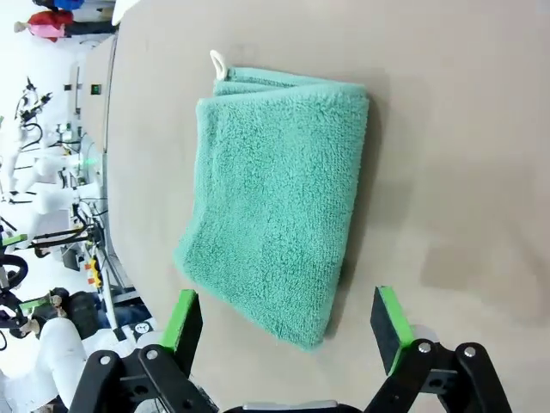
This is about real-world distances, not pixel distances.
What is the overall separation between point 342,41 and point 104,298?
2.081m

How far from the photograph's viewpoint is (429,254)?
15.0 centimetres

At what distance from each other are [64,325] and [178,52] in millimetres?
708

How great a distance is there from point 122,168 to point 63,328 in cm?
44.9

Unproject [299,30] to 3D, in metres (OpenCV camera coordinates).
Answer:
(0.016, -0.126, 0.194)

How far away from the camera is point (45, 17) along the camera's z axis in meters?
2.525

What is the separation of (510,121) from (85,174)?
88.77 inches

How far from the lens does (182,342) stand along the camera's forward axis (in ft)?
0.337

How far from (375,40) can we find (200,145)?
173mm

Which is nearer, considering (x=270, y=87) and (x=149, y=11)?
(x=270, y=87)

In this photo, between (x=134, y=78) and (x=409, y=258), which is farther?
(x=134, y=78)

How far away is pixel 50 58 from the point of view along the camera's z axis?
295.2 cm

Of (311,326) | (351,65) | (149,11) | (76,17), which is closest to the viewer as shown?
(351,65)

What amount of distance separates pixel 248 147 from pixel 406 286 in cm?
14.2

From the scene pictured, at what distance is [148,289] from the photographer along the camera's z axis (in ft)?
1.783

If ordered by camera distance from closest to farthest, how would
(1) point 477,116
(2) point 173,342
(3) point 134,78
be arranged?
(2) point 173,342 → (1) point 477,116 → (3) point 134,78

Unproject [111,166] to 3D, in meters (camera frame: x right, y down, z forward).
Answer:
(-0.386, -0.103, 0.657)

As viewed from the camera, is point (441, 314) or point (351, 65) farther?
point (351, 65)

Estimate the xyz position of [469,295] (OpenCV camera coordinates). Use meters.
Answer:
(0.098, 0.043, 0.134)

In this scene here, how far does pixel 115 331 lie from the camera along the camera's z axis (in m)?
0.677

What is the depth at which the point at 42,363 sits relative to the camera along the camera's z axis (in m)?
0.558

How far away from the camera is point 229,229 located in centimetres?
25.2

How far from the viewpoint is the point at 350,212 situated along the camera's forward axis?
174 millimetres
